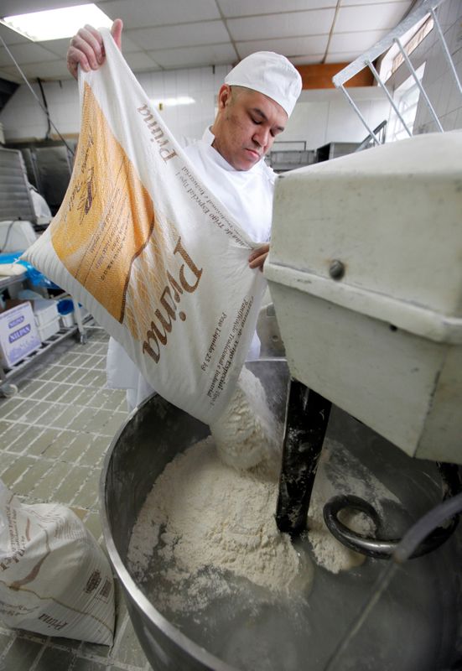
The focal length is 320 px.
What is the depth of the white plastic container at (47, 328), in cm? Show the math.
Edges: (38, 334), (60, 324)
Physical span ≈ 16.1 cm
Span in pixels = √((60 − 38)² + (334 − 324)²) = 24 px
Distance = focal length × physical span / span in pixels = 320 × 16.1 / 24 = 214.7 cm
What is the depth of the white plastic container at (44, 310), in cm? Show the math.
Edges: (45, 298), (45, 326)
Physical span ≈ 18.3 cm
Span in pixels = 326 − 298 = 28 px
Distance = focal length × physical span / span in pixels = 320 × 18.3 / 28 = 209.1 cm
